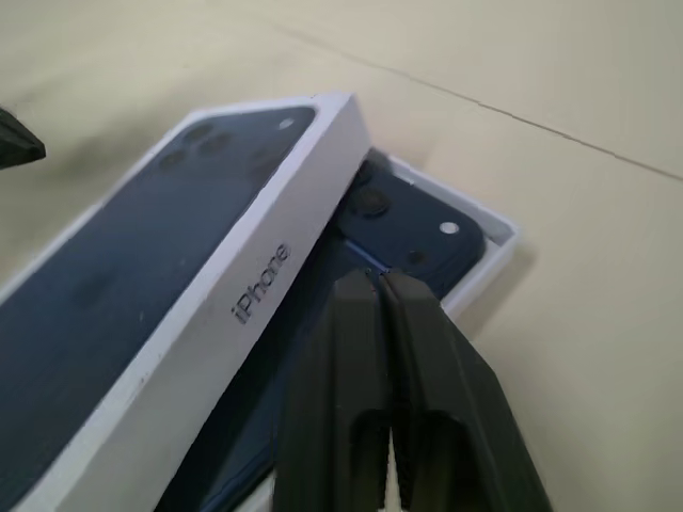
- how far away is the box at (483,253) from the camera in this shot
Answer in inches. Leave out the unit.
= 5.8
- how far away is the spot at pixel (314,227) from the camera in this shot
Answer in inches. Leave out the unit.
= 5.5
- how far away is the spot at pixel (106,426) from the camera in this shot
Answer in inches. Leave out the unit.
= 3.8
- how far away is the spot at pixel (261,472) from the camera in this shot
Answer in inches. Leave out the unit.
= 4.2
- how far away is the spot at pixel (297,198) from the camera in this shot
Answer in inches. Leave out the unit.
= 5.1
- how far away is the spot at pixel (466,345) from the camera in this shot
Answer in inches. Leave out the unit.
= 2.7
